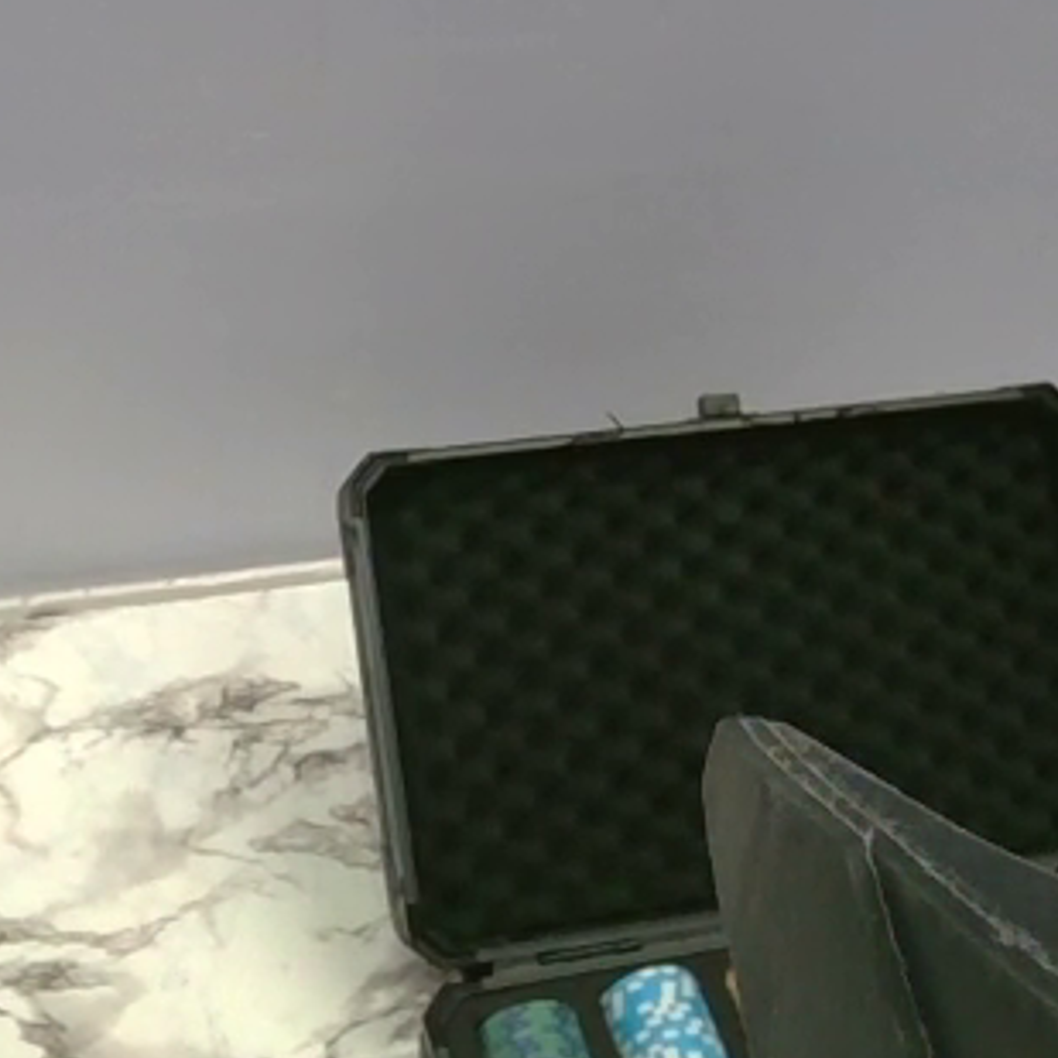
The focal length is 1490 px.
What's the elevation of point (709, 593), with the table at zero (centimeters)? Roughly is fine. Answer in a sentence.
Relative to the table, the height of point (709, 593) is 13 cm.
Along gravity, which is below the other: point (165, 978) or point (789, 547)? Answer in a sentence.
Of point (165, 978) and point (789, 547), point (165, 978) is lower.
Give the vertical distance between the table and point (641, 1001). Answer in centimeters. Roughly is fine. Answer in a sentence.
Point (641, 1001) is 7 cm above the table.
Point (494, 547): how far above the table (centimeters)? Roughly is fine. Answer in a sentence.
Measured up from the table, point (494, 547) is at 15 cm.
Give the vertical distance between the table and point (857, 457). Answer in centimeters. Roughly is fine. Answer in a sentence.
Measured up from the table, point (857, 457) is at 16 cm.
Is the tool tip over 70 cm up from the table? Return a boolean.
false
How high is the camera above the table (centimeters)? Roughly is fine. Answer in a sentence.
The camera is 58 cm above the table.
